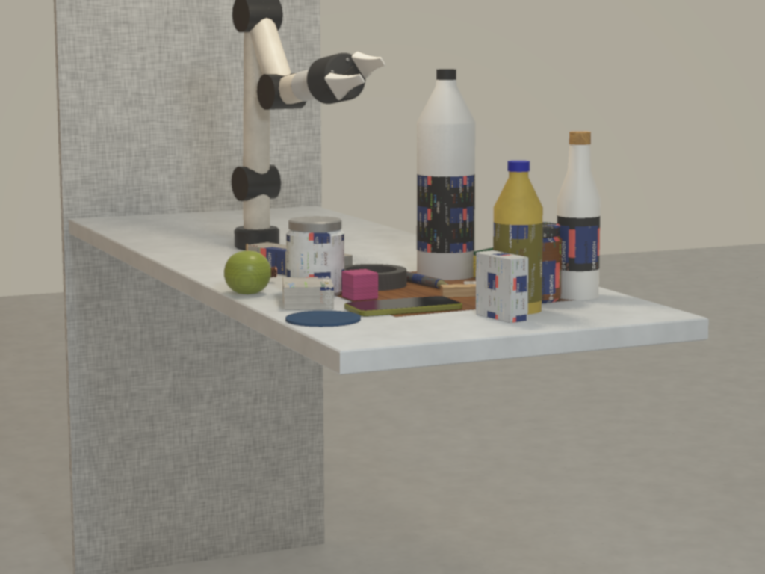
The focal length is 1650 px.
Estimate the distance between the camera and the block @ 458,290. (Unit: cm) Roughly is fine. Say it as you would aloud. -> Two hundred thirty-two centimetres.
In this photo, does the bottle @ 521,226 lie less than 87 centimetres from the point the shot was taken from? -> No.
What depth would a depth sensor at the camera report for the box @ 308,293? (Unit: cm) Roughly is fine. Say it as you would aloud. -> Two hundred twenty-two centimetres.
